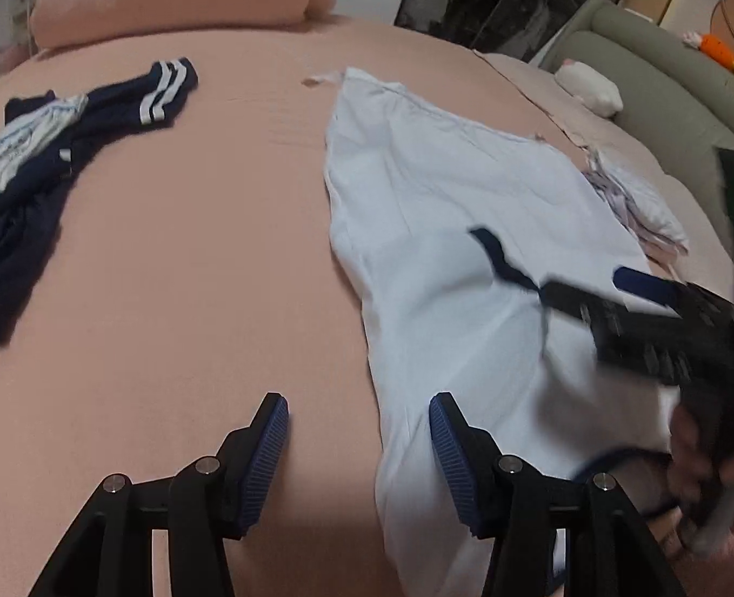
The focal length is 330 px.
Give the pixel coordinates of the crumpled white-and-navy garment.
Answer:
(2, 156)

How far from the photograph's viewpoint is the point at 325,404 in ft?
0.47

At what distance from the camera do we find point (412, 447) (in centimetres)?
12.7

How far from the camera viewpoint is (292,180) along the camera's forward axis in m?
0.23

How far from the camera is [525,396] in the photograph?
0.513 feet

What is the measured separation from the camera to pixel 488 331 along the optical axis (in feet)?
0.55

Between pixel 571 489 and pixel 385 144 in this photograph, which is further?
pixel 385 144

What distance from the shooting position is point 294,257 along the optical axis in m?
0.19

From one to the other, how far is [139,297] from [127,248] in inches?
1.56

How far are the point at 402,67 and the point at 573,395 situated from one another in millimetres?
586

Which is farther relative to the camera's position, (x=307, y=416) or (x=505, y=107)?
(x=505, y=107)

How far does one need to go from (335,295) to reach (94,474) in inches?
6.07

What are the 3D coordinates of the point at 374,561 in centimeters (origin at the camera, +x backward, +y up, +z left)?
(-10.7, -11.0, -0.4)

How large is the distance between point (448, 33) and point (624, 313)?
6.925 ft

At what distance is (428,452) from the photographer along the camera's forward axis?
125 mm

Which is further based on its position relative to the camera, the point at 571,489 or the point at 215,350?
the point at 215,350

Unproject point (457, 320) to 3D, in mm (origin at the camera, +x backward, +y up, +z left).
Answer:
(-167, -11, -47)

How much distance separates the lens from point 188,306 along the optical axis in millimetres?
151
